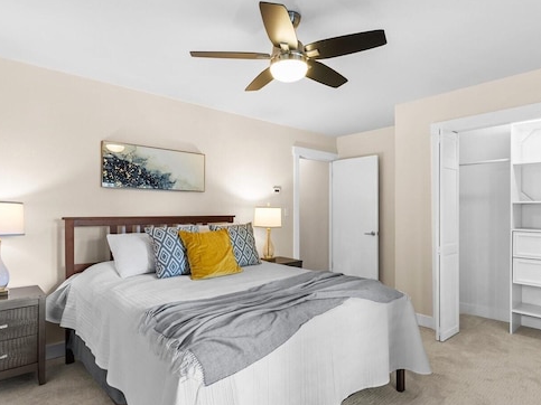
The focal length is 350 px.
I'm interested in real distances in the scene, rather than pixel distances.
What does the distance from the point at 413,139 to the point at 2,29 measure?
3.65m

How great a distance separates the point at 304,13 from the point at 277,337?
1.89 m

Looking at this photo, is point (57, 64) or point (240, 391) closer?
point (240, 391)

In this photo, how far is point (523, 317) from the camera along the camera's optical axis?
363cm

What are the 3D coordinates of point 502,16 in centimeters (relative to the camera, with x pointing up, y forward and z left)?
(117, 214, -145)

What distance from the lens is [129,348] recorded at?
5.82 feet

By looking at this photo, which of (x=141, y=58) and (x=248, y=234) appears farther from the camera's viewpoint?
(x=248, y=234)

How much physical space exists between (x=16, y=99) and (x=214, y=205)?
2010 mm

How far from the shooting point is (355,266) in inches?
202

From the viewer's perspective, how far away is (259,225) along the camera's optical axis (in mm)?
4146

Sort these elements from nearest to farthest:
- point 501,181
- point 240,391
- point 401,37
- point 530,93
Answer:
point 240,391 → point 401,37 → point 530,93 → point 501,181

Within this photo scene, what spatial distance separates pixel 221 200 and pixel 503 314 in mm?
3548

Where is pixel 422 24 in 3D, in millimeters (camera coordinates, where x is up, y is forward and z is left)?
(1157, 2249, -993)

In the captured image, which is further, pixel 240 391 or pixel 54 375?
pixel 54 375

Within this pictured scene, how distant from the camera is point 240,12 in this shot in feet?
7.15

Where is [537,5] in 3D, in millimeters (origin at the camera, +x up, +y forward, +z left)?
(1172, 2025, -1586)

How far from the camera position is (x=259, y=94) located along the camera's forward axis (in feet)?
11.9

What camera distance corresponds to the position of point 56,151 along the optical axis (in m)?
3.12

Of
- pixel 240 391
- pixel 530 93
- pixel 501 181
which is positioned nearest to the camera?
pixel 240 391

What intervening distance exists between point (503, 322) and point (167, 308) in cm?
380

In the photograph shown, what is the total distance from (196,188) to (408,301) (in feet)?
8.29

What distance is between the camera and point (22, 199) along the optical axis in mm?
2959

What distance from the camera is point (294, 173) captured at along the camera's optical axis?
4.94 meters
